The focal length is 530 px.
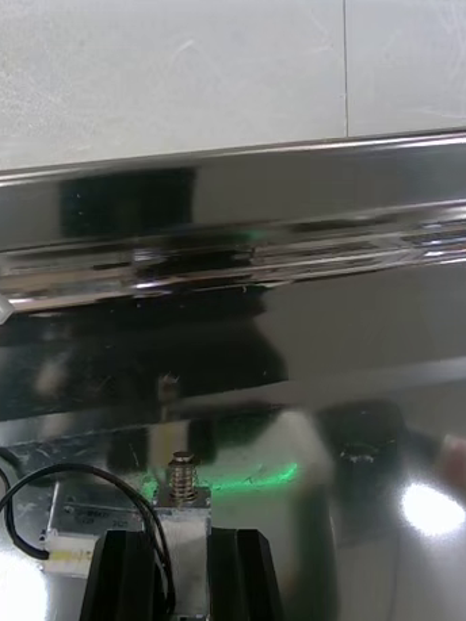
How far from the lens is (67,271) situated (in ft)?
0.339

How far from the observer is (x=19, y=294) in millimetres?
106

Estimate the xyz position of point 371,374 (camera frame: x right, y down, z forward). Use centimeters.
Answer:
(3.2, 1.5, 12.8)

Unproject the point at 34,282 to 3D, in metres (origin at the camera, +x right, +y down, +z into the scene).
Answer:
(-0.040, -0.006, 0.104)

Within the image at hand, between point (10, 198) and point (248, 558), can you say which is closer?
point (10, 198)

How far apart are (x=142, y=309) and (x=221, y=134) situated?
4.0 centimetres

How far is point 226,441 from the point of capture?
12.5 centimetres

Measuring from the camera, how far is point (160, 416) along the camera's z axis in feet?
0.396

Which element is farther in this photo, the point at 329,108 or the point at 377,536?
the point at 377,536

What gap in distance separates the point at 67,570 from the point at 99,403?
0.036 meters

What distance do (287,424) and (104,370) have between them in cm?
4.5

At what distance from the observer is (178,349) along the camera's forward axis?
0.385 feet

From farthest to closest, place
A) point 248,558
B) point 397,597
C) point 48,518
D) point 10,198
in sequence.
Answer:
point 397,597, point 48,518, point 248,558, point 10,198

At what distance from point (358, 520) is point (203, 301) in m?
0.070

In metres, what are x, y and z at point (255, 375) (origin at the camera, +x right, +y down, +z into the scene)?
(0.005, 0.015, 0.122)

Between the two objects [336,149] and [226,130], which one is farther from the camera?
[226,130]

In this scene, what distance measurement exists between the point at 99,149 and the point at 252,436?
73 millimetres

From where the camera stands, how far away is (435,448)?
0.136 m

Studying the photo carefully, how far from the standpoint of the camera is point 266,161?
0.265 feet

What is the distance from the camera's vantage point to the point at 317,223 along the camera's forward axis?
0.286 feet

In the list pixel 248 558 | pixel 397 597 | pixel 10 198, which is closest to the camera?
pixel 10 198

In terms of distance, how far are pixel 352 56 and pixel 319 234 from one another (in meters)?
0.037

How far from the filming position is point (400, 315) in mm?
125
